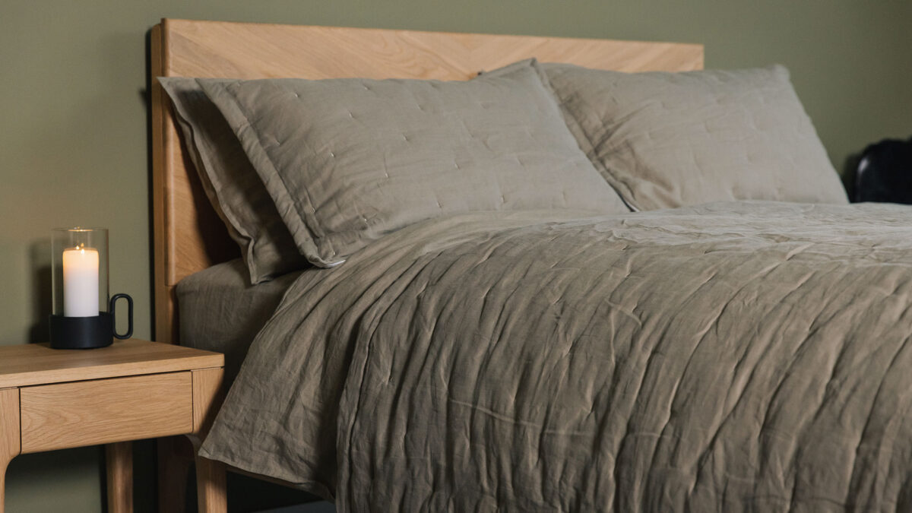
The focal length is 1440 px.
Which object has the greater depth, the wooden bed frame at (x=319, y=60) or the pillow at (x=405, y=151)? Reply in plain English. The more distant is the wooden bed frame.
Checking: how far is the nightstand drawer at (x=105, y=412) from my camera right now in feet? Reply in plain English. Depth: 8.2 ft.
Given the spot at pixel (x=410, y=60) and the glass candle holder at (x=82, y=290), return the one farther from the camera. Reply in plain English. It would be the spot at pixel (x=410, y=60).
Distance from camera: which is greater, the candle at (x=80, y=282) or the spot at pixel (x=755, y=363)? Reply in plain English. My answer is the candle at (x=80, y=282).
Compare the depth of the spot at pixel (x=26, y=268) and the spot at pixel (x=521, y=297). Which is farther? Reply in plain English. Farther: the spot at pixel (x=26, y=268)
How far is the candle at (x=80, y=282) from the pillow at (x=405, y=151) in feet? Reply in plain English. I get 2.1 ft.
